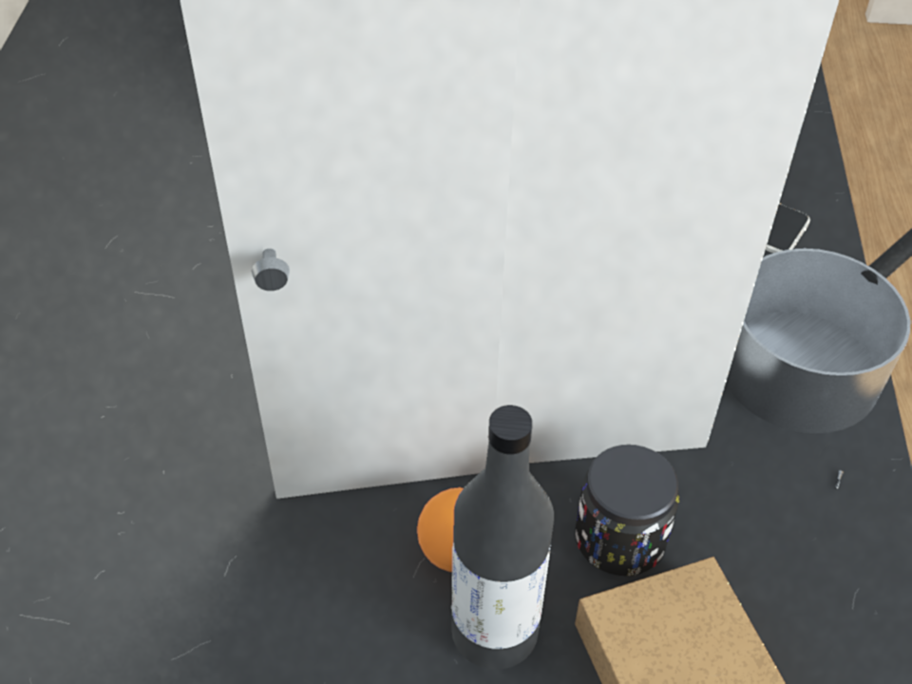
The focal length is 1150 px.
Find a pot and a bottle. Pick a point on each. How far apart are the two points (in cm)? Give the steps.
Pot: at (820, 333), depth ≈ 123.8 cm
Bottle: at (501, 549), depth ≈ 84.3 cm
Gap across the image ≈ 39.3 cm
Depth gap = 123.8 − 84.3 = 39.5 cm
Total distance = √(gap across the image² + depth gap²) = √(39.3² + 39.5²) = 55.7 cm
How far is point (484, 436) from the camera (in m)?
1.072
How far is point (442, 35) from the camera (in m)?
0.736
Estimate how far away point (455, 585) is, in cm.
92.7
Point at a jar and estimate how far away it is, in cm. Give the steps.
Pixel: (627, 509)
Opposite edges: (610, 573), (642, 447)
Apparent span = √((642 − 610)² + (573 − 447)²) = 130 px
Physical span ≈ 11.9 cm
Distance from the camera = focal length × physical span ÷ apparent span = 1150 × 11.9 ÷ 130 = 105.3 cm
